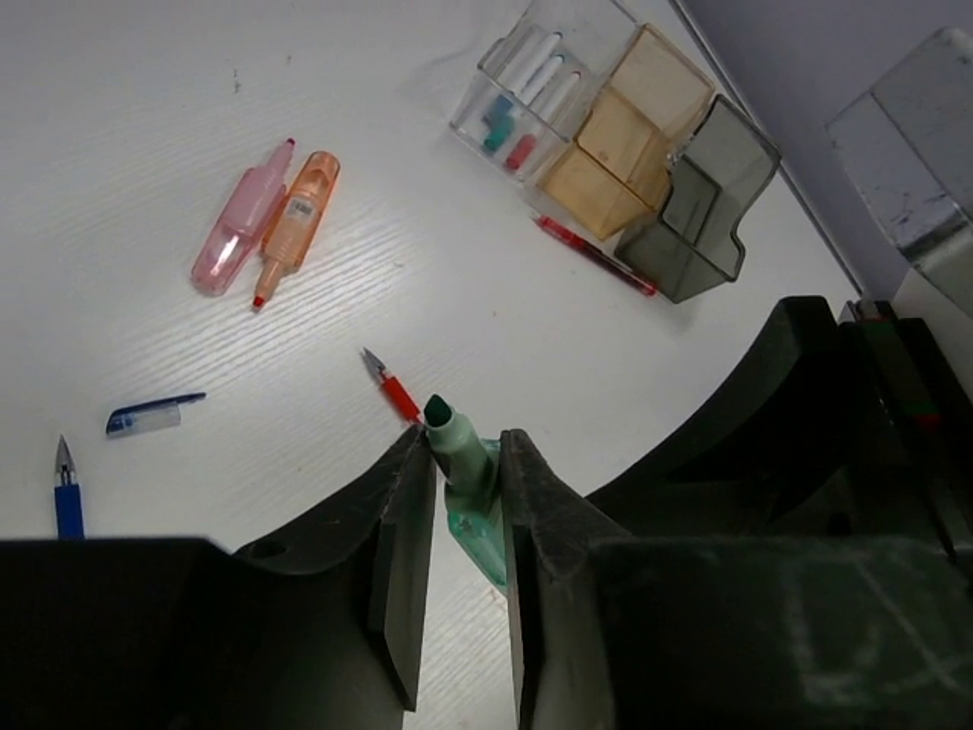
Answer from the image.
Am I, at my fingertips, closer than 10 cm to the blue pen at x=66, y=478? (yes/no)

no

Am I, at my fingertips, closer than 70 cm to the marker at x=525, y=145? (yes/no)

yes

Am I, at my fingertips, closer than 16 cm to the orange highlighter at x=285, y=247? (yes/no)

no

